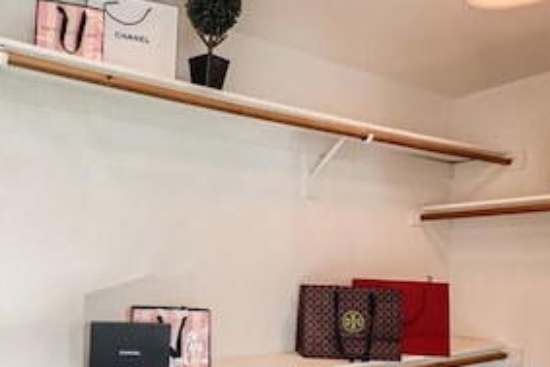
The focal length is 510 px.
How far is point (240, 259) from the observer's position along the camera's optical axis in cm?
194

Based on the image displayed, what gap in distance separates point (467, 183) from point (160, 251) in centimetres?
173

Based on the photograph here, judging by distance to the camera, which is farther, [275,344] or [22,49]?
[275,344]

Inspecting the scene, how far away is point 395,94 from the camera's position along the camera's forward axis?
8.70ft

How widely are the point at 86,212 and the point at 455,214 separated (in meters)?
1.69

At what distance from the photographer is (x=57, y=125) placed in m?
1.53

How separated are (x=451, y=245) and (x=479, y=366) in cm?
61

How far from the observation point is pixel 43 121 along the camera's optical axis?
4.93 feet

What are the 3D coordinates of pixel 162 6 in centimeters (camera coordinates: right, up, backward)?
(-35, 51, -158)

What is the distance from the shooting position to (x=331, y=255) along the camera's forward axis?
225 cm

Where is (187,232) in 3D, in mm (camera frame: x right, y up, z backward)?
(-327, -181, -1803)

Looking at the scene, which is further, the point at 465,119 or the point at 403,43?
the point at 465,119

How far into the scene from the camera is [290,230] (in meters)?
2.13

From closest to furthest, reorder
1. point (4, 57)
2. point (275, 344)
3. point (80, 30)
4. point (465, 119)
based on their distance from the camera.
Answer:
point (4, 57), point (80, 30), point (275, 344), point (465, 119)

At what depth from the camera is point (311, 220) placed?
221 centimetres

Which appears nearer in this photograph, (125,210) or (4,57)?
(4,57)

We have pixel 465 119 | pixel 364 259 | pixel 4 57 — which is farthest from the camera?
pixel 465 119

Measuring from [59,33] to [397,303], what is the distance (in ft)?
4.82

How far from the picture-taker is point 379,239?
2465mm

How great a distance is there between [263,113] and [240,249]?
0.53 m

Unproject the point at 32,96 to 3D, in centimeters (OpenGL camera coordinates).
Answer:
(-74, 26, -148)

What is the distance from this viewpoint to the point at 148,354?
1384mm

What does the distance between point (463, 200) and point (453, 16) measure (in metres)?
1.04
